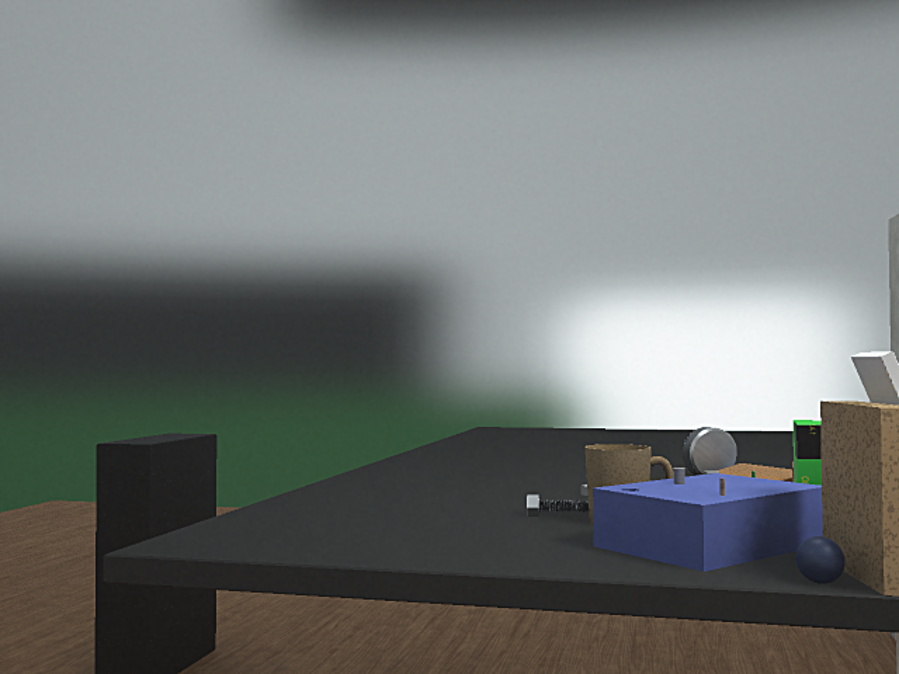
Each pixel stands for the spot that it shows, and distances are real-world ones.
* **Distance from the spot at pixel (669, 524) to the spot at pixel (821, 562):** 142mm
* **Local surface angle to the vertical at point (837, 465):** 0°
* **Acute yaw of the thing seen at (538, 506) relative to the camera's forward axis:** 86°
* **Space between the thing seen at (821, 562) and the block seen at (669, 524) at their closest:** 68mm
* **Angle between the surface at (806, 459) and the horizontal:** 90°
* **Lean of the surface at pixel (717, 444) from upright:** 0°
